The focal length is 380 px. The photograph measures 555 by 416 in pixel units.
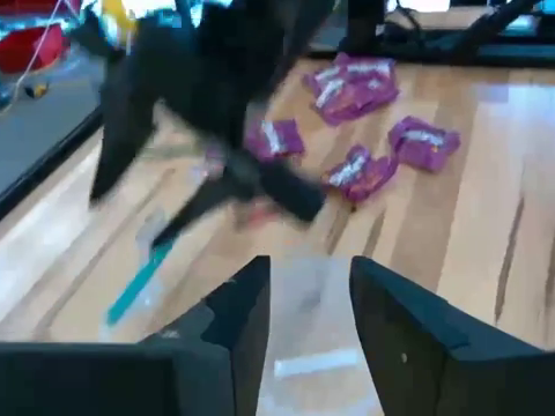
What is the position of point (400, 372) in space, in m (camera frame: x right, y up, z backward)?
(0.024, -0.032, -0.072)

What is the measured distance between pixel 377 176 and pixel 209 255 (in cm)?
19.5

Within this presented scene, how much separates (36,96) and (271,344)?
8.636 feet

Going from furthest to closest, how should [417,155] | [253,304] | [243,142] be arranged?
[417,155], [243,142], [253,304]

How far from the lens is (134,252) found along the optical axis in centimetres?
39.8

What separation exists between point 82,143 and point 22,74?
2.54 metres

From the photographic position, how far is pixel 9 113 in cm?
221.1

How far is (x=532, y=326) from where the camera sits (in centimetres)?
28.2

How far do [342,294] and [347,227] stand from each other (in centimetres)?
7.4

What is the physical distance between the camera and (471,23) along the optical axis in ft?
1.78

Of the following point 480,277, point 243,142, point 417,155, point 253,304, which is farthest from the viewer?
point 417,155

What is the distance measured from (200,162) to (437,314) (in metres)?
0.44

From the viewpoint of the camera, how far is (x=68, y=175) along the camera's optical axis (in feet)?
1.69

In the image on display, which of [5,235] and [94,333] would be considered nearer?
[94,333]

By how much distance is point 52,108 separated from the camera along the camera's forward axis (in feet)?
7.06

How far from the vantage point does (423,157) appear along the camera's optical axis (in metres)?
0.41

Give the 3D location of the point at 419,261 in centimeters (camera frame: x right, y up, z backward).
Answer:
(12.6, -4.8, -33.4)

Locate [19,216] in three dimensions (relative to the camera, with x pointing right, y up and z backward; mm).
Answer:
(-335, -11, -473)

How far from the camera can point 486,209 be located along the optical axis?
14.09 inches

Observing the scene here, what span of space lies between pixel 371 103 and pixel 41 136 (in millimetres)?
2037

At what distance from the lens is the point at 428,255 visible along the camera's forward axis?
336 mm

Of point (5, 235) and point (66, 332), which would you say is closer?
point (66, 332)

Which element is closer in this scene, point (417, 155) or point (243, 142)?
point (243, 142)
